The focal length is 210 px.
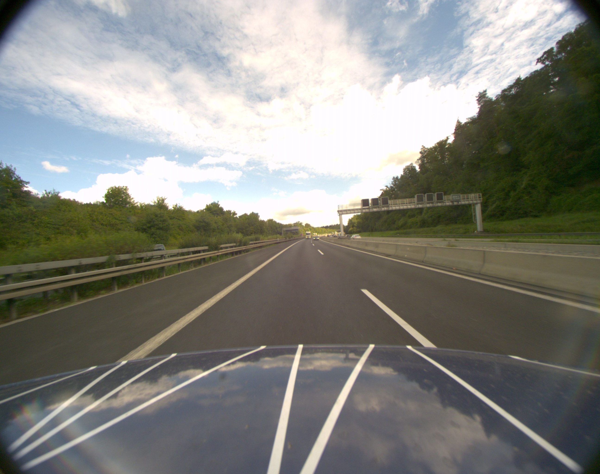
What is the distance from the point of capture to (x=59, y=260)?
6.10 m

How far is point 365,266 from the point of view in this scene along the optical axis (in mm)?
10797

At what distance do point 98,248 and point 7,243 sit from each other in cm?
2833

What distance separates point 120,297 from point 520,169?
8372cm

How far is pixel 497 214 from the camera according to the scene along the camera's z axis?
4999cm

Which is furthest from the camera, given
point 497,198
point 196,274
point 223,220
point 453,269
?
point 223,220

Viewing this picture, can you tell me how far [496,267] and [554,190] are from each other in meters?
53.8

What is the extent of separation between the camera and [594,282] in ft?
15.1

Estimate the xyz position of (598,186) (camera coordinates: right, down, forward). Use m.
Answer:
(49.54, -8.77, 35.04)

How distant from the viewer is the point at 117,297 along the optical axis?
6.93 m

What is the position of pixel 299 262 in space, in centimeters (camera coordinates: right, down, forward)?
(-12, 148, 1344)

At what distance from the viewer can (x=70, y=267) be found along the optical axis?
19.9 ft

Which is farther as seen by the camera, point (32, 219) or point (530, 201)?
point (530, 201)

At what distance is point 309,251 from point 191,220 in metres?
49.5

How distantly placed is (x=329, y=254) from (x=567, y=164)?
185 feet

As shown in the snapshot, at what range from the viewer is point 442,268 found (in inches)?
367

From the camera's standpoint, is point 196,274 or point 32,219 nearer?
point 196,274

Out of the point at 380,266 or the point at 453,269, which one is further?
the point at 380,266

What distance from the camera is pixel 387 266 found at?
10.4 meters

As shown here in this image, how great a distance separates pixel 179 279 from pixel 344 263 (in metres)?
8.31

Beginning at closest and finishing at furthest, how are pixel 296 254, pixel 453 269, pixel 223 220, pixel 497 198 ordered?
pixel 453 269
pixel 296 254
pixel 497 198
pixel 223 220

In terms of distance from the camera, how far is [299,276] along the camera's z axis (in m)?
8.73

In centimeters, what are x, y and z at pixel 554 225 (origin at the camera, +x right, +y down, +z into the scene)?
(3738, -207, 3107)
